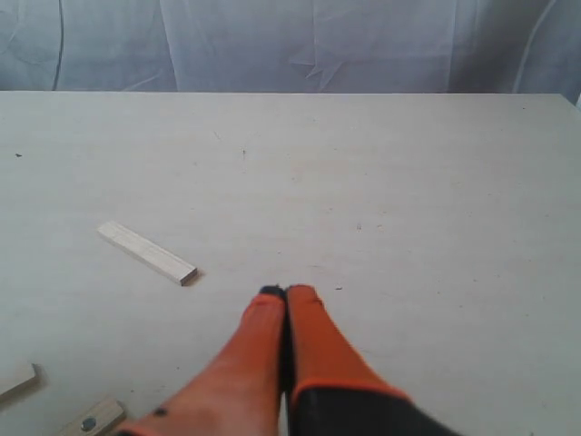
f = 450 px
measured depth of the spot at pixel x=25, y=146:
56.0 cm.
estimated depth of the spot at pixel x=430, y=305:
34.0 cm.
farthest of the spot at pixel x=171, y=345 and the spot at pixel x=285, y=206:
The spot at pixel x=285, y=206.
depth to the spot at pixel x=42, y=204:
45.7 cm.
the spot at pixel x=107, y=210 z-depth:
44.8 cm.
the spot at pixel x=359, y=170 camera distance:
50.1 cm.
